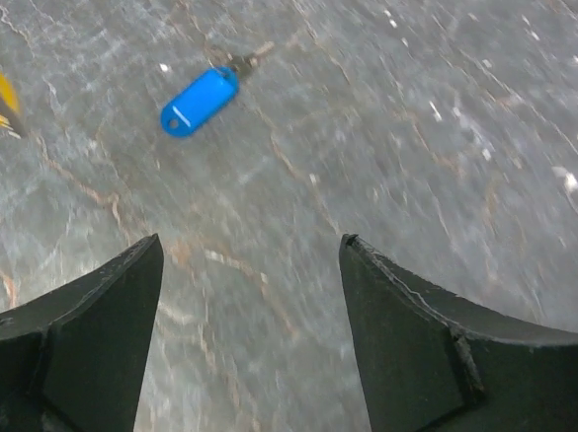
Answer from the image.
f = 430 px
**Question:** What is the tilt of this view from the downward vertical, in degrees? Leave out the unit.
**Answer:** 13

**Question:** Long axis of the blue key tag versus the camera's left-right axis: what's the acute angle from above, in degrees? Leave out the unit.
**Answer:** 42

